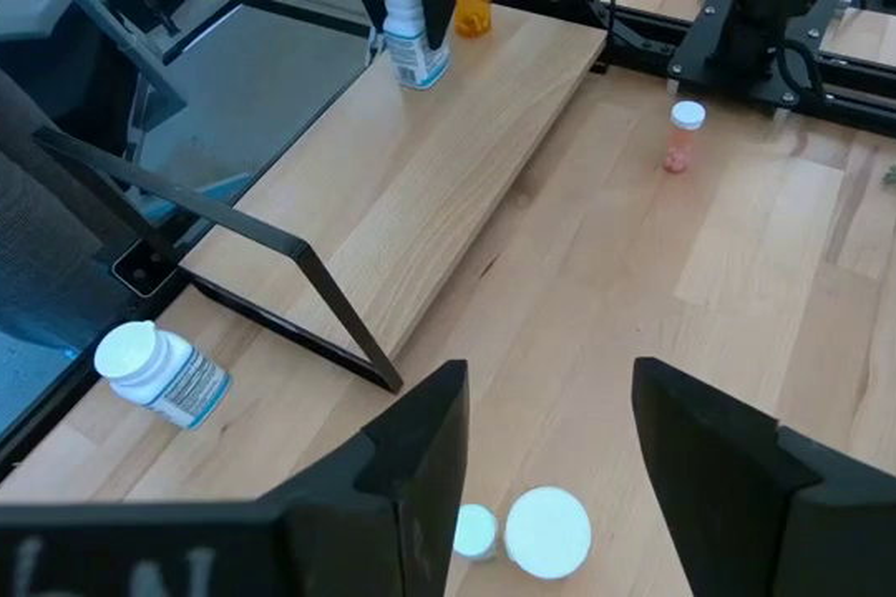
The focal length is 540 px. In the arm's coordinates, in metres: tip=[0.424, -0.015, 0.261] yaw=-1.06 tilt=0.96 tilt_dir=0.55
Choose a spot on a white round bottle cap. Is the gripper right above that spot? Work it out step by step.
White round bottle cap: at (546, 528)
Spot straight below the gripper: (549, 552)
Gap right in the picture ~ -0.002 m
Gap up in the picture ~ 0.011 m
Picture right, in the arm's axes = (cos(yaw), sin(yaw)) = (cos(-1.06), sin(-1.06)) = (0.489, -0.872)
Picture up, in the arm's axes = (-sin(yaw), cos(yaw)) = (0.872, 0.489)
Move = gap right * picture right + gap up * picture up = -0.002 * (0.489, -0.872) + 0.011 * (0.872, 0.489) = (0.009, 0.007) m
New position = tip + move = (0.424, -0.015) + (0.009, 0.007) = (0.433, -0.008) m
Distance to move = sqrt(0.009**2 + 0.007**2) = 0.011 m
Lined up (within 0.02 m)? 0.011 < 0.02, so yes
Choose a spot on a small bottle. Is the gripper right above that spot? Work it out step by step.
Small bottle: at (163, 375)
Spot straight below the gripper: (549, 552)
Gap right in the picture ~ -0.250 m
Gap up in the picture ~ 0.107 m
Picture right, in the arm's axes = (cos(yaw), sin(yaw)) = (cos(-1.06), sin(-1.06)) = (0.489, -0.872)
Picture up, in the arm's axes = (-sin(yaw), cos(yaw)) = (0.872, 0.489)
Move = gap right * picture right + gap up * picture up = -0.250 * (0.489, -0.872) + 0.107 * (0.872, 0.489) = (-0.029, 0.270) m
New position = tip + move = (0.424, -0.015) + (-0.029, 0.270) = (0.395, 0.255) m
Distance to move = sqrt((-0.029)**2 + 0.270**2) = 0.272 m
Lined up (within 0.02 m)? 0.272 >= 0.02, so no
